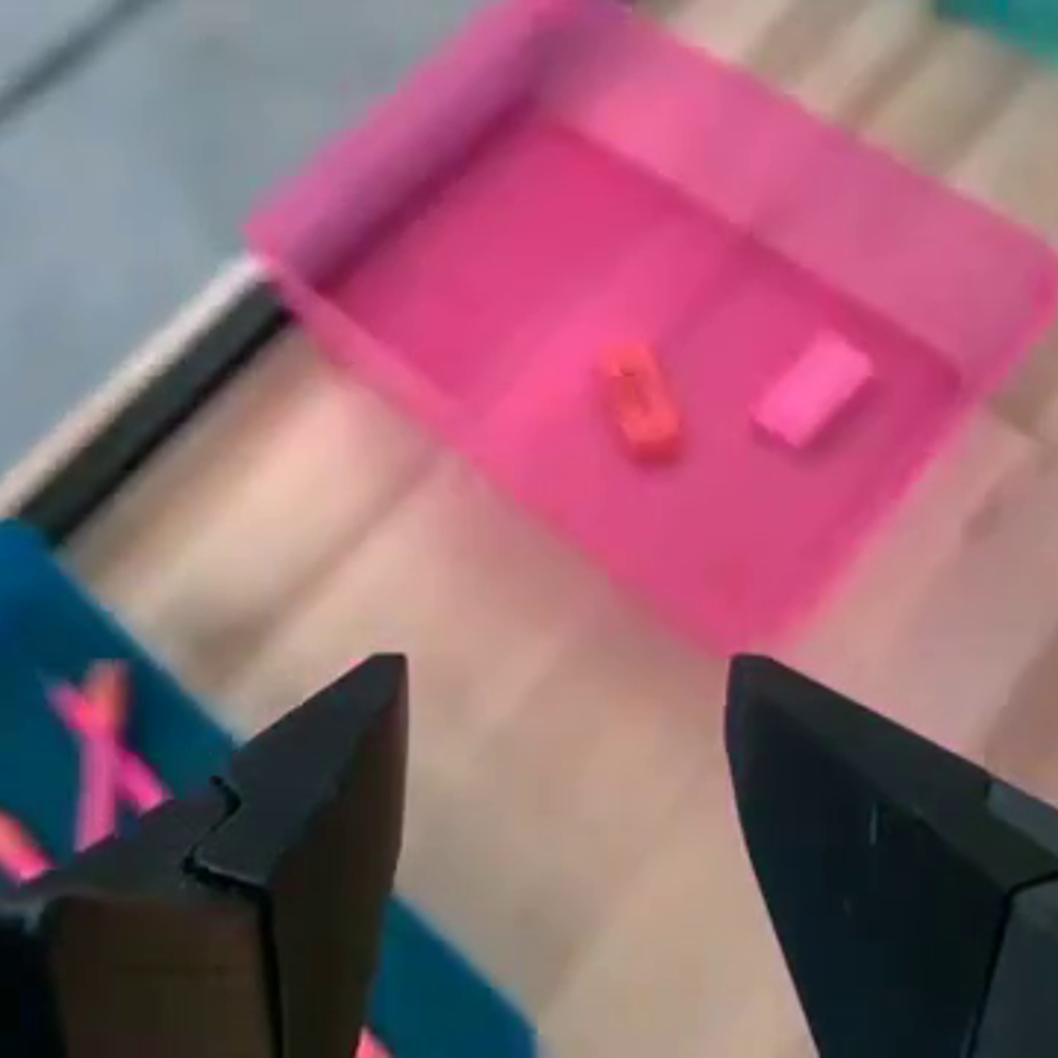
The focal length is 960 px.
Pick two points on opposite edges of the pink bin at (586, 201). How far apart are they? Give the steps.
Real size ≈ 26.1 cm
Opposite edges: (413, 80), (911, 478)
Apparent size = √((911 − 413)² + (478 − 80)²) = 638 px
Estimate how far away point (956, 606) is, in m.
0.359
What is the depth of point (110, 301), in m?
1.578
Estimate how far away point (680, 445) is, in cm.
38.9
